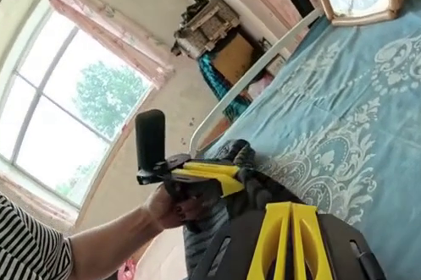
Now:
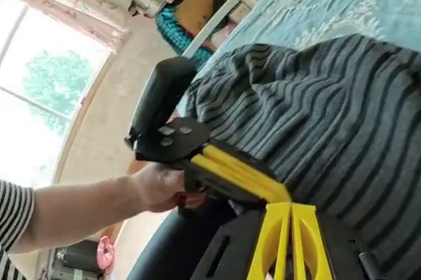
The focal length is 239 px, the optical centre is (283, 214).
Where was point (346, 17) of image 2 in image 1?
[344, 125]
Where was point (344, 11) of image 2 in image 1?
[344, 115]
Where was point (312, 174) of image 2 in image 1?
out of view
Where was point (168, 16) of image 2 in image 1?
[207, 63]
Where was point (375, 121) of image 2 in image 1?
out of view
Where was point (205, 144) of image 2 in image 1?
moved
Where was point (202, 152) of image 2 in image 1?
moved
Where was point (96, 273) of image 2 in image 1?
out of view
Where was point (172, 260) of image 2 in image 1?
out of view
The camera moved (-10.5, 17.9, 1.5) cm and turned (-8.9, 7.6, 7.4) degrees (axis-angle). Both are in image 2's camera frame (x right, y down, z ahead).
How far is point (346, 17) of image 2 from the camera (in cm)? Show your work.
Match in image 1: (344, 125)
Lens distortion: too large to triangulate
Depth by eye ≈ 41.1 cm
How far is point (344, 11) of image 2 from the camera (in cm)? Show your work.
Match in image 1: (344, 115)
Lens distortion: too large to triangulate
Depth by eye ≈ 42.3 cm
